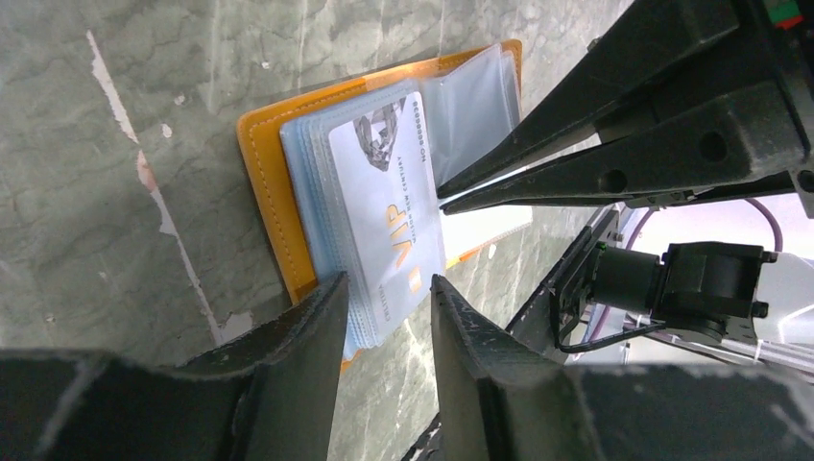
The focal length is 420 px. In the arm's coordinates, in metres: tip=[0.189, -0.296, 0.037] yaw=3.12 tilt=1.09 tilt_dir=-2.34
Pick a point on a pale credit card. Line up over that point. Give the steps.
Pale credit card: pixel (380, 146)
Where the gripper would land: (369, 276)
Error right in the picture: about 0.005 m
Error up in the picture: about 0.047 m
Picture right, in the arm's axes = (cos(yaw), sin(yaw)) = (cos(3.12), sin(3.12)) = (-1.000, 0.022)
Picture up, in the arm's axes = (-sin(yaw), cos(yaw)) = (-0.022, -1.000)
Move = error right * picture right + error up * picture up = 0.005 * (-1.000, 0.022) + 0.047 * (-0.022, -1.000) = (-0.006, -0.047) m
Target = tip + move = (0.189, -0.296) + (-0.006, -0.047) = (0.183, -0.343) m
Distance to move = sqrt((-0.006)^2 + (-0.047)^2) = 0.047 m
Lined up before the move (within 0.02 m)? 0.047 >= 0.02, so no
